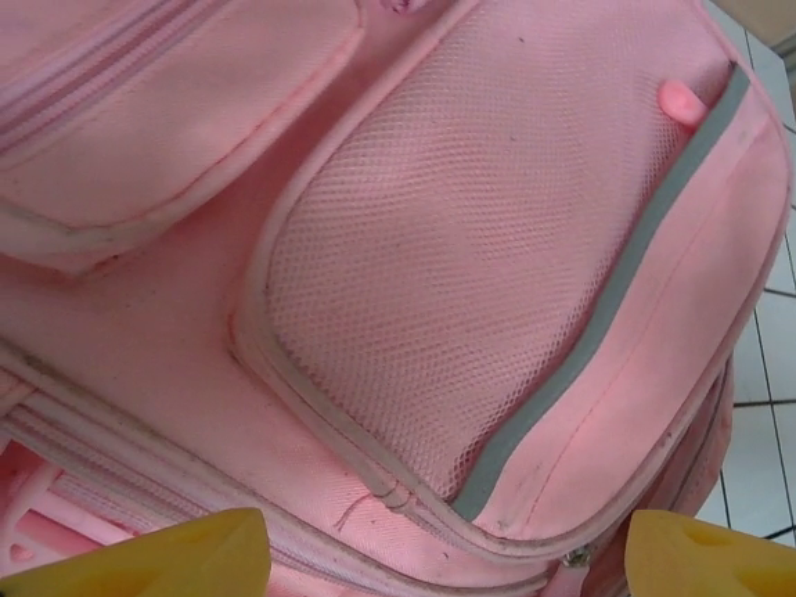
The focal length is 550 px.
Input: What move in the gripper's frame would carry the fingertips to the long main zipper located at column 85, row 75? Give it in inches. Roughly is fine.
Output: You'd move 3 inches to the left, 3 inches up and 2 inches forward.
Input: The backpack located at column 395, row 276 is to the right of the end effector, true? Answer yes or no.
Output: no
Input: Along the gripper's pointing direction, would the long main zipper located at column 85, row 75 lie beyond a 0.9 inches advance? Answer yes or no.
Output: yes
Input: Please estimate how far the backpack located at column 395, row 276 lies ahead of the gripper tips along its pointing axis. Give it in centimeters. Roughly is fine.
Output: 6 centimeters more.
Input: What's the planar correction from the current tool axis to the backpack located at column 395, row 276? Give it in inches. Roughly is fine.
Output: The sideways and vertical offset from the gripper's axis to the backpack located at column 395, row 276 is 1 inch to the left and 1 inch up.
